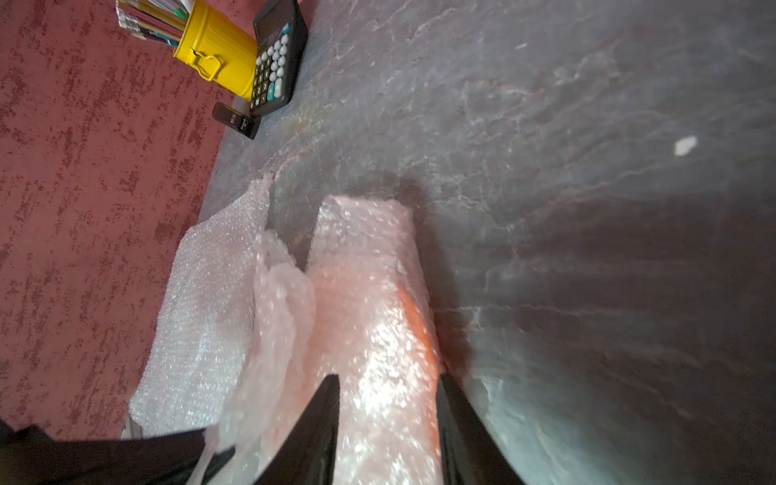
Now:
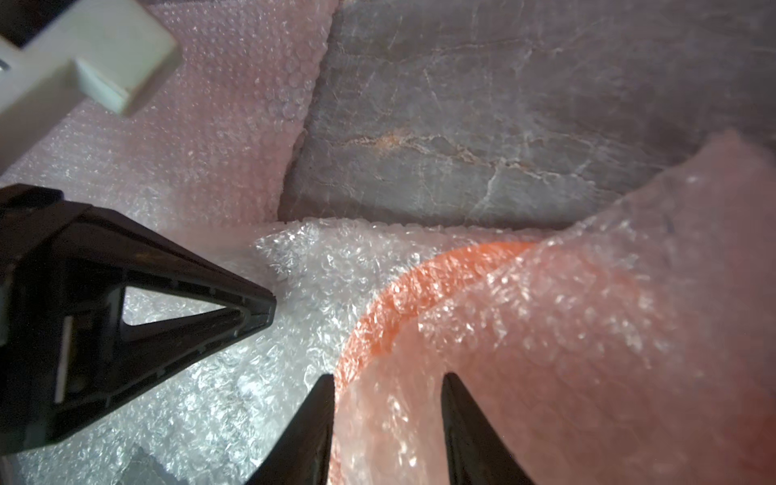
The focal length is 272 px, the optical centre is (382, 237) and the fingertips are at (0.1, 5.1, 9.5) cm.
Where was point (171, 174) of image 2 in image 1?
[216, 304]
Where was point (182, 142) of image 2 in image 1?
[220, 285]
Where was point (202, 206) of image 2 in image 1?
[229, 315]
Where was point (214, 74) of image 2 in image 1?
[225, 243]
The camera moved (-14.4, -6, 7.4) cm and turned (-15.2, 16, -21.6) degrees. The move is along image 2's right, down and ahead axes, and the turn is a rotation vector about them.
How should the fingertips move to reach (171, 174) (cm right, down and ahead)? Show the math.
Match in image 1: (216, 304)
Lens distortion: small
Corrected for the turn = (216, 304) rotated by (15.2, -16, 21.6) degrees = (84, 140)
Disparity in x = 84 - 171 = -87 px
Pixels from centre = 84 - 382 = -298 px
Depth = (focal length × move right - pixels from centre × move ahead) / disparity = (272 × (-14.4) - (-298) × 7.4) / (-87) = (-3916.8 - (-2205.2)) / (-87) = -1711.6 / (-87) = 19.7 cm
Right of the camera ≈ -15.4 cm
Down from the camera ≈ -4.3 cm
From the fingertips = (right, down, depth) - fingertips = (-15.4, -4.3, 19.7) - (0.1, 5.1, 9.5) = (-15.5, -9.4, 10.2) cm
Between the fingers? no
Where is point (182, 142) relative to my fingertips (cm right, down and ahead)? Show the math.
Match in image 1: (220, 285)
Lens distortion: small
Corrected for the turn = (220, 285) rotated by (15.2, -16, 21.6) degrees = (95, 118)
Disparity in x = 95 - 182 = -87 px
Pixels from centre = 95 - 382 = -287 px
Depth = (focal length × move right - pixels from centre × move ahead) / disparity = (272 × (-14.4) - (-287) × 7.4) / (-87) = (-3916.8 - (-2123.8)) / (-87) = -1793 / (-87) = 20.6 cm
Right of the camera ≈ -15.3 cm
Down from the camera ≈ -6.7 cm
From the fingertips = (right, down, depth) - fingertips = (-15.3, -6.7, 20.6) - (0.1, 5.1, 9.5) = (-15.4, -11.8, 11.1) cm
Between the fingers? no
